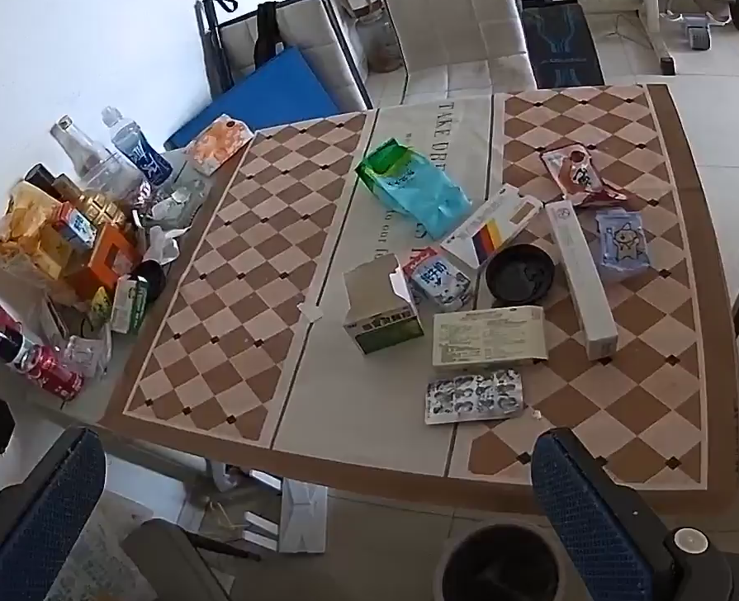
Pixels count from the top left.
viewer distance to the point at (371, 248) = 72.2 centimeters.
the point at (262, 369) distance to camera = 66.5 centimeters.
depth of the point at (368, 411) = 58.3 centimeters.
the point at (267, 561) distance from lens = 120.8 centimeters.
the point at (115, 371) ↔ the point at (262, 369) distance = 28.4 centimeters.
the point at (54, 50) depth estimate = 84.4 centimeters.
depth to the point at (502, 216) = 66.3 centimeters.
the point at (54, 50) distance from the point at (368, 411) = 97.2 centimeters.
